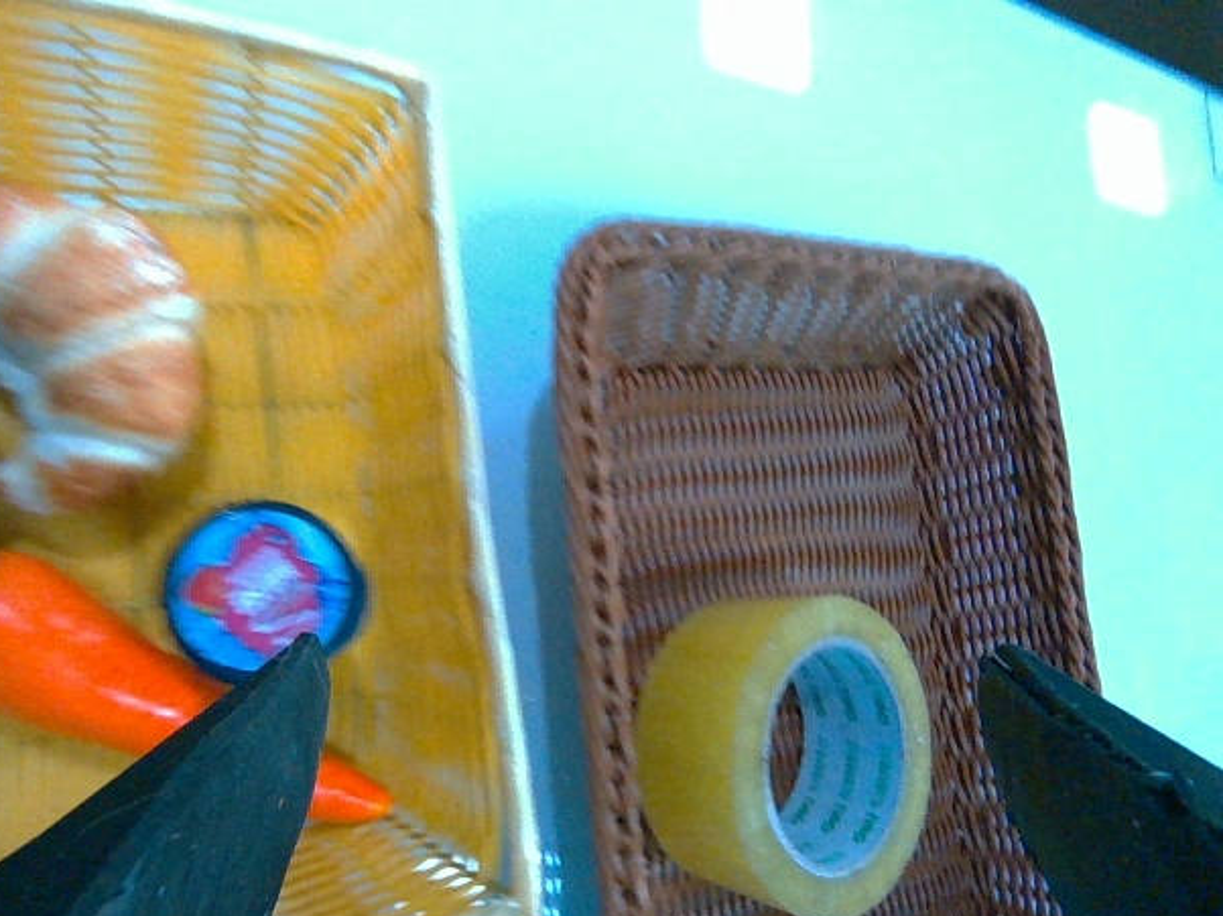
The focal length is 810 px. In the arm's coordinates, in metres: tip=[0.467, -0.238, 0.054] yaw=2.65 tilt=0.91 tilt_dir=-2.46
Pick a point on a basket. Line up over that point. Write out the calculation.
Basket: at (797, 265)
Going straight down, the gripper lands at: (322, 709)
Error right in the picture ≈ 0.153 m
Error up in the picture ≈ 0.175 m
Picture right, in the arm's axes = (cos(yaw), sin(yaw)) = (cos(2.65), sin(2.65)) = (-0.882, 0.472)
Picture up, in the arm's axes = (-sin(yaw), cos(yaw)) = (-0.472, -0.882)
Move = error right × picture right + error up × picture up = 0.153 × (-0.882, 0.472) + 0.175 × (-0.472, -0.882) = (-0.218, -0.082) m
Goal = tip + move = (0.467, -0.238) + (-0.218, -0.082) = (0.249, -0.320) m
Length of the move = √((-0.218)² + (-0.082)²) = 0.233 m
Lined up already (within 0.02 m)? 0.233 ≥ 0.02, so no
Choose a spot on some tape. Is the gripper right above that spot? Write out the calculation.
Tape: at (787, 752)
Going straight down, the gripper lands at: (322, 709)
Error right in the picture ≈ 0.193 m
Error up in the picture ≈ -0.013 m
Picture right, in the arm's axes = (cos(yaw), sin(yaw)) = (cos(2.65), sin(2.65)) = (-0.882, 0.472)
Picture up, in the arm's axes = (-sin(yaw), cos(yaw)) = (-0.472, -0.882)
Move = error right × picture right + error up × picture up = 0.193 × (-0.882, 0.472) + (-0.013) × (-0.472, -0.882) = (-0.164, 0.103) m
Goal = tip + move = (0.467, -0.238) + (-0.164, 0.103) = (0.303, -0.135) m
Length of the move = √((-0.164)² + 0.103²) = 0.194 m
Lined up (within 0.02 m)? 0.194 ≥ 0.02, so no
